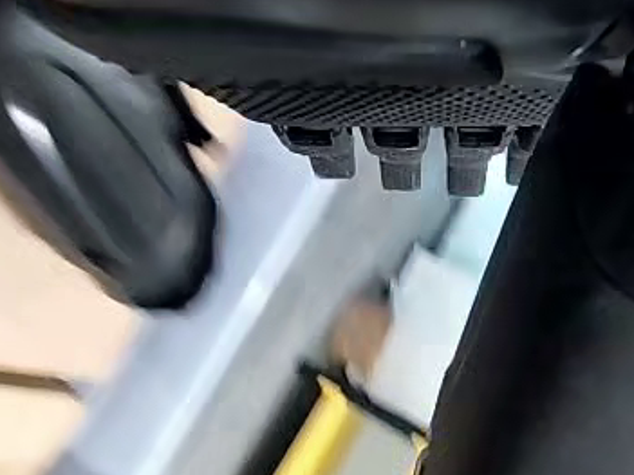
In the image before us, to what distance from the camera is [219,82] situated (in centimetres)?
7.2

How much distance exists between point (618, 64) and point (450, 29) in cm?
1.9

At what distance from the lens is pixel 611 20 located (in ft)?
0.16

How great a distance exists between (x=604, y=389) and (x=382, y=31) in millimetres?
48

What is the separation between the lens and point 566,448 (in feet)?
0.21

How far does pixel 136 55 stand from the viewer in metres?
0.07

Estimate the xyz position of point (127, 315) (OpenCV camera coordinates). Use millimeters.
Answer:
(-158, 68, 528)

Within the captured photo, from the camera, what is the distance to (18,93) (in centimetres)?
35.3

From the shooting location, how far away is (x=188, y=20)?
0.06 m

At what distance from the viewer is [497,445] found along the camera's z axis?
0.227 ft

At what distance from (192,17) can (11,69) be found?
0.33 m

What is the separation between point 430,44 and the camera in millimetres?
57

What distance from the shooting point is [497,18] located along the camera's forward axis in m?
0.05

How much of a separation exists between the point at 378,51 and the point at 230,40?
0.02 m

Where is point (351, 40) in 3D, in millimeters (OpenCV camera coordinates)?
(4, -21, 59)

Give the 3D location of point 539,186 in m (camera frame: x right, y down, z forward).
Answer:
(0.026, -0.006, 0.060)
